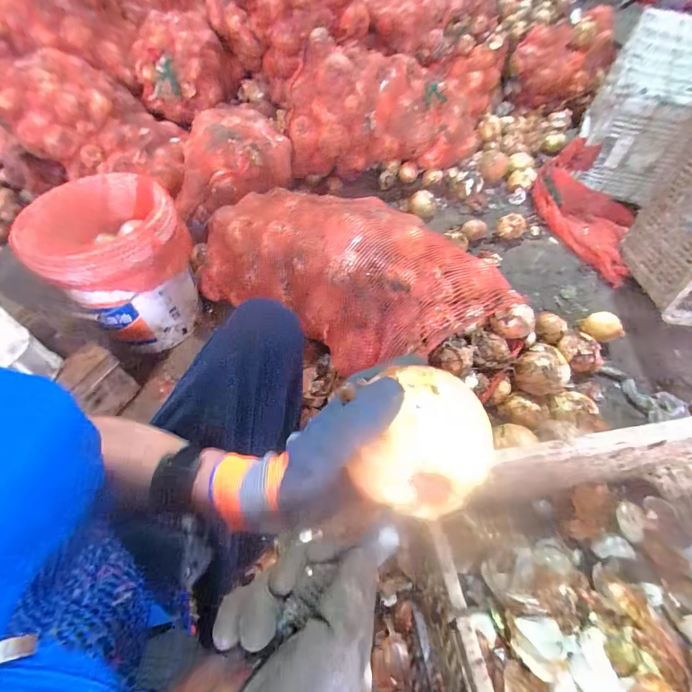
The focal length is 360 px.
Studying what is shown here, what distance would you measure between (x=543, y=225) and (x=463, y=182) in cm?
29.1

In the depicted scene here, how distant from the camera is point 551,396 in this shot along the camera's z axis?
75.5 centimetres

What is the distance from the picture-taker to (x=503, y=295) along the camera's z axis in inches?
30.24

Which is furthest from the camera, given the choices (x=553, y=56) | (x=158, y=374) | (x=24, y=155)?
(x=553, y=56)

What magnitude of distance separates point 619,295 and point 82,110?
165.2cm

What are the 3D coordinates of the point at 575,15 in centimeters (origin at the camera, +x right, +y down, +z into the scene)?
(98.7, -143.6, 156.0)

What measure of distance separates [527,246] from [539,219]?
14.8cm

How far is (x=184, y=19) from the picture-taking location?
3.787 feet

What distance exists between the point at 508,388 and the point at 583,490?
0.693 ft

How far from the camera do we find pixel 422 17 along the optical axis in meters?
1.232

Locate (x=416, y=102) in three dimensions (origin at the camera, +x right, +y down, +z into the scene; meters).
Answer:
(0.222, -0.786, 1.140)

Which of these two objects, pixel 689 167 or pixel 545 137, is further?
pixel 545 137

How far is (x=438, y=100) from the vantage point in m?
1.181

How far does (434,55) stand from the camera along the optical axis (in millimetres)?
1359

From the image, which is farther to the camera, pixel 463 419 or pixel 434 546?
pixel 434 546

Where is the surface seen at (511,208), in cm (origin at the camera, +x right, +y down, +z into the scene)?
(56.5, -47.7, 124.9)

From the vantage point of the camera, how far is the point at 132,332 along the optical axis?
2.594 feet

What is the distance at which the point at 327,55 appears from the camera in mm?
1054

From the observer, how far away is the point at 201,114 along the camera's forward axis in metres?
1.112

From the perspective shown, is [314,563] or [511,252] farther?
[511,252]

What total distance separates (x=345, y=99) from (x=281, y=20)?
311 mm

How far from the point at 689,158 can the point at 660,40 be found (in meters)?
0.534

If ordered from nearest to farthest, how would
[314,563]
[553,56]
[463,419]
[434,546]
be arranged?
[314,563] → [463,419] → [434,546] → [553,56]
